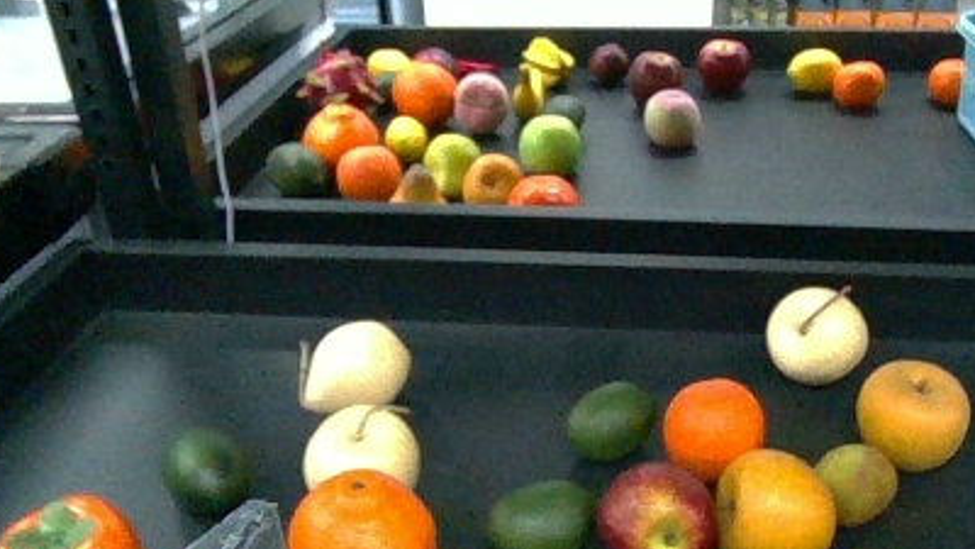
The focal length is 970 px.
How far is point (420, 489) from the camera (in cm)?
74.7
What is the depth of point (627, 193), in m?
1.190
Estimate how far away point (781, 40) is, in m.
1.585
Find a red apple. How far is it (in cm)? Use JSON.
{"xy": [656, 533], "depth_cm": 63.0}
